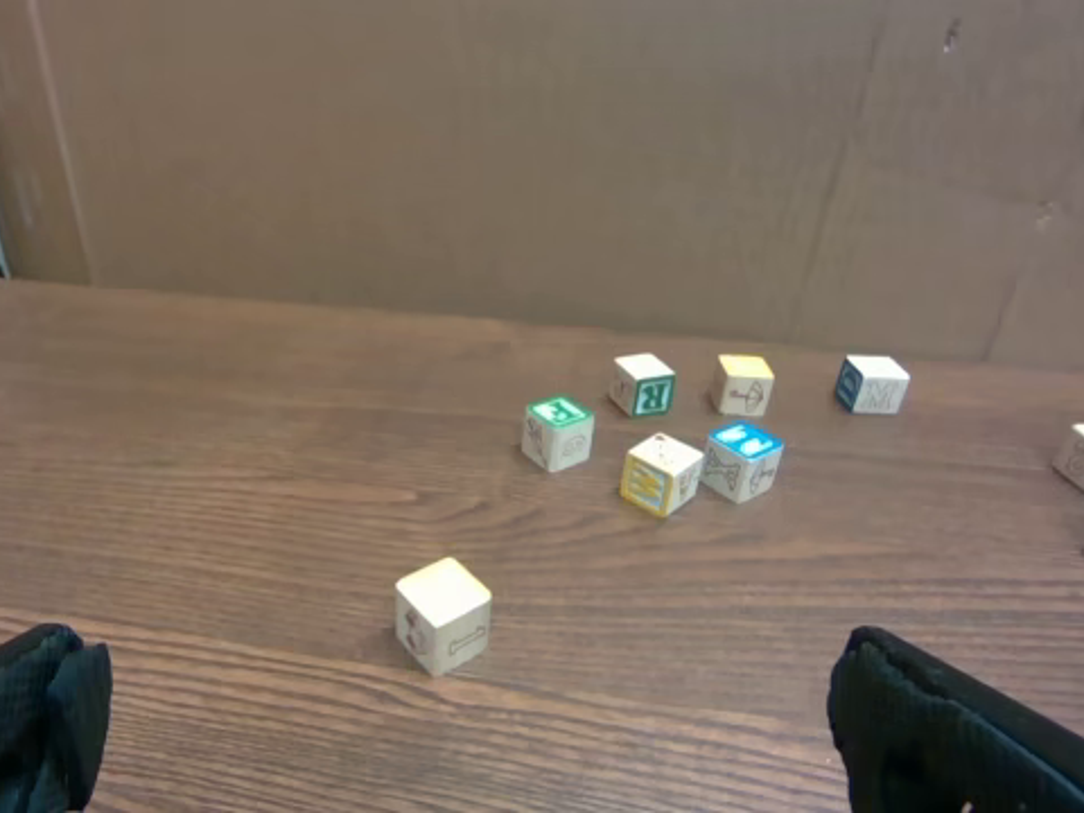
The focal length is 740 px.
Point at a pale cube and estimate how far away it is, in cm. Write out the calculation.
Location: (446, 599)
Edge pixels: (420, 569), (466, 660)
Apparent size = √((466 − 420)² + (660 − 569)²) = 102 px
True size ≈ 4.1 cm
Distance = focal length × true size ÷ apparent size = 740 × 4.1 ÷ 102 = 29.7 cm
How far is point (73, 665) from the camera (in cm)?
9.2
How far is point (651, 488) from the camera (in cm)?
39.2
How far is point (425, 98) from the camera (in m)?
0.57
